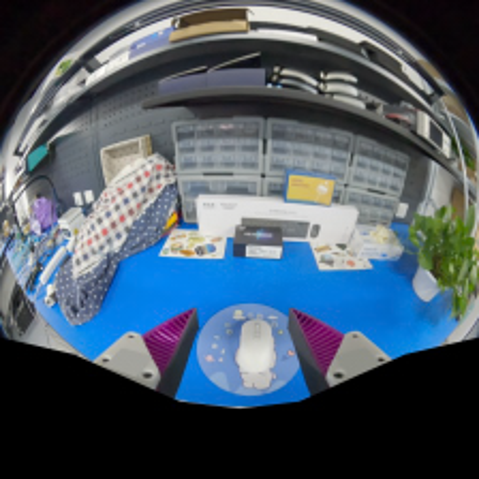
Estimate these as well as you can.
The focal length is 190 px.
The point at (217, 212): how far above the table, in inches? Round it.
4
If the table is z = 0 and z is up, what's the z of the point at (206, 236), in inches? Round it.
0
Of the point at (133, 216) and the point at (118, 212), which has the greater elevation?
point at (118, 212)
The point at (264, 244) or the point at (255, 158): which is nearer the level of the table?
point at (264, 244)
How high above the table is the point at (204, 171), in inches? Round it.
8
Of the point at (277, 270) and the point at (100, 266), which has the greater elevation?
point at (100, 266)
